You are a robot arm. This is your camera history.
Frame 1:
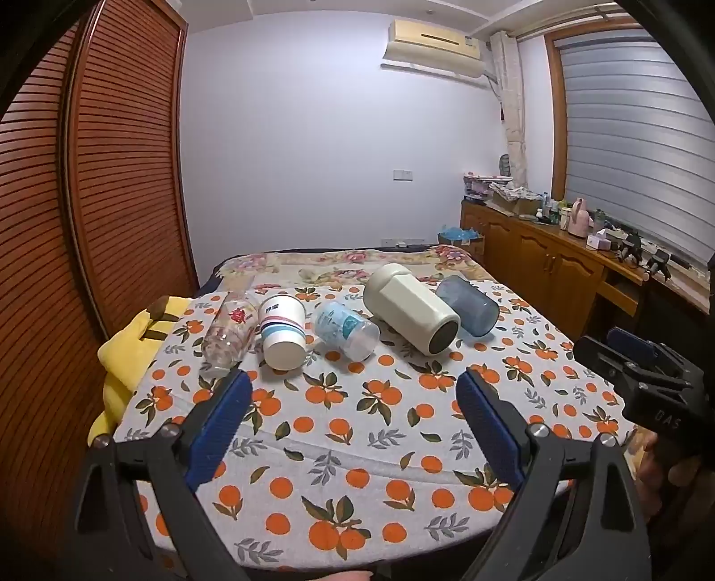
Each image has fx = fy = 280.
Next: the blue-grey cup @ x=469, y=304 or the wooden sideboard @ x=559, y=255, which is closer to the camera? The blue-grey cup.
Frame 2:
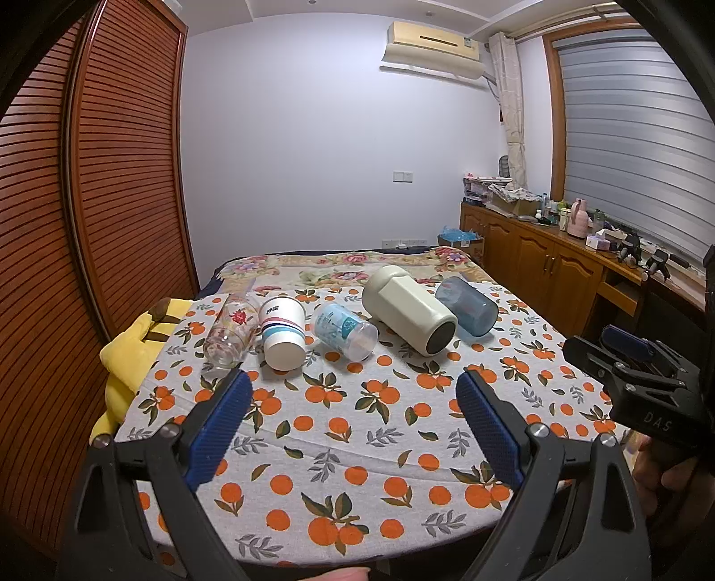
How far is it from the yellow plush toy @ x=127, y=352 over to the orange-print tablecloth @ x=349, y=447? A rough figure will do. 20 inches.
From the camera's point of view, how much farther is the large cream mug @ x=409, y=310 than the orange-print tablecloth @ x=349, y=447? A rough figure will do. 5 inches.
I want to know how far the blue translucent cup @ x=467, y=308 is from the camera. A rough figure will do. 16 inches.
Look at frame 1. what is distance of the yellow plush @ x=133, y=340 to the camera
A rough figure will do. 18 inches.
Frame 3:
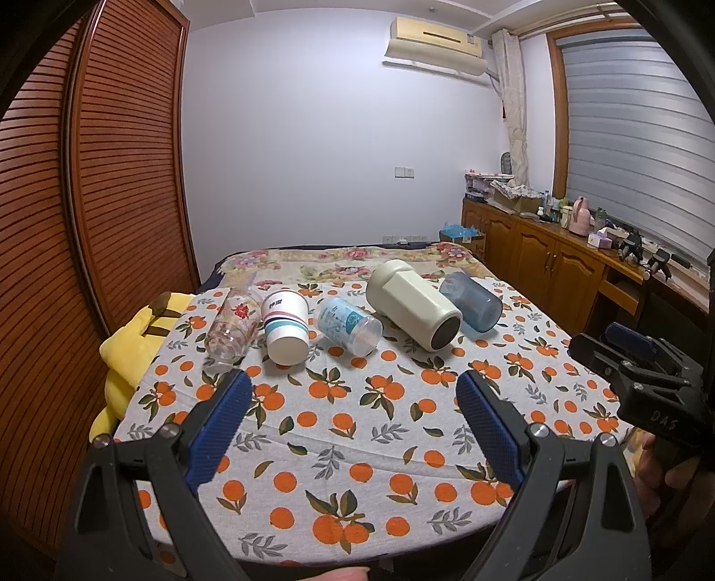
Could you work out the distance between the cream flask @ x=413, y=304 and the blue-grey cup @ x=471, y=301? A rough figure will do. 4 inches.
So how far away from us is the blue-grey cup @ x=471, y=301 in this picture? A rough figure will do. 16 inches.
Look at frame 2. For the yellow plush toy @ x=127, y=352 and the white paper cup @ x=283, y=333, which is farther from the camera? The yellow plush toy.
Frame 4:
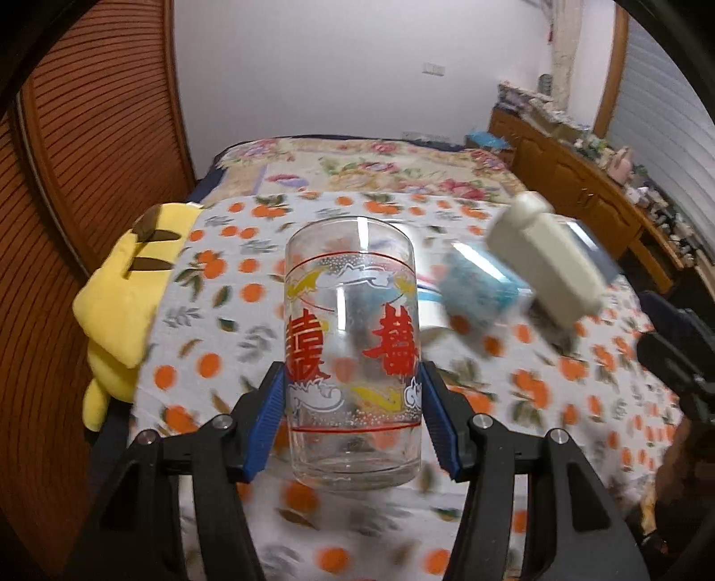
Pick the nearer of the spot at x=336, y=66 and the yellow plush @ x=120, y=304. The yellow plush @ x=120, y=304.
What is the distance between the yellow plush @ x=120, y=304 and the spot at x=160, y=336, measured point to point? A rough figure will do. 7 inches.
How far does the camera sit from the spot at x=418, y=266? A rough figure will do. 7 inches.
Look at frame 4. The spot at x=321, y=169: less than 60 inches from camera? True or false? True.
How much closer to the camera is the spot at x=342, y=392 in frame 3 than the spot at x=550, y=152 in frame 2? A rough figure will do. 48 inches.
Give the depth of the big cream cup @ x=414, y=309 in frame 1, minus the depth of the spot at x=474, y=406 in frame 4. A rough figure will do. 7 inches.
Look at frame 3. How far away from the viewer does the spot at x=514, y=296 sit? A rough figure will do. 20 inches.
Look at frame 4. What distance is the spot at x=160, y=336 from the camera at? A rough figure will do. 7 inches.
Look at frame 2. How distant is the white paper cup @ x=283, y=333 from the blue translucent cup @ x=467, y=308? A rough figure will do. 11 inches.
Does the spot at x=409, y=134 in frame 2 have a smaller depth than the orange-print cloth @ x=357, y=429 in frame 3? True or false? False.
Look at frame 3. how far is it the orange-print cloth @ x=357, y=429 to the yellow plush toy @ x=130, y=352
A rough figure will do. 19 inches.
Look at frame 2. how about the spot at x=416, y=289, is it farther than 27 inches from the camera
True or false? False.
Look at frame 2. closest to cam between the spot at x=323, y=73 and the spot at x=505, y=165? The spot at x=323, y=73.
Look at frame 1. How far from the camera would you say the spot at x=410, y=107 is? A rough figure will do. 73 inches.
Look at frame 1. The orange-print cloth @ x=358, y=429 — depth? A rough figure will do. 10 inches.
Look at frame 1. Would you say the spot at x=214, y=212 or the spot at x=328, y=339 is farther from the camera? The spot at x=214, y=212.
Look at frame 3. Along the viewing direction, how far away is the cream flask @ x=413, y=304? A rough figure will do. 14 inches.
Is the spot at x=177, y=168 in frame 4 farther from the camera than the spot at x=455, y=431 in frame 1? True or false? True.
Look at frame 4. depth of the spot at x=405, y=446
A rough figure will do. 3 inches.
